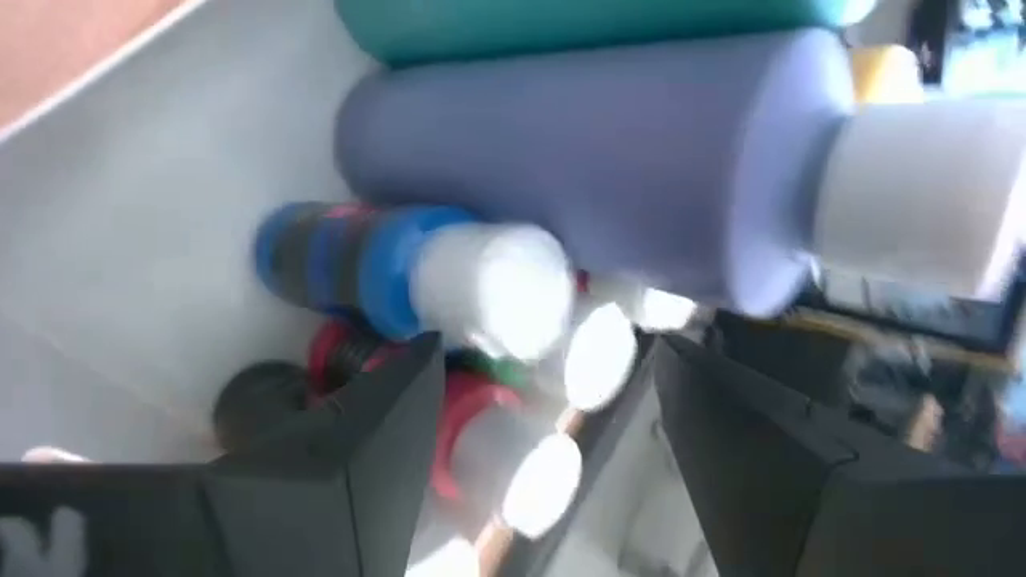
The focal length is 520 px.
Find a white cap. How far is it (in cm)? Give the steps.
Location: (920, 207)
Edges: (913, 283), (928, 103)
Size in pixels = sqrt((928 - 913)**2 + (283 - 103)**2) = 181 px
Actual size ~ 2.6 cm
Depth = focal length * actual size / size in pixels = 520 * 2.6 / 181 = 7.5 cm
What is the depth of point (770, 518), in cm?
6.8
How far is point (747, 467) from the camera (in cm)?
7.3
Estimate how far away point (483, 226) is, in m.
0.112
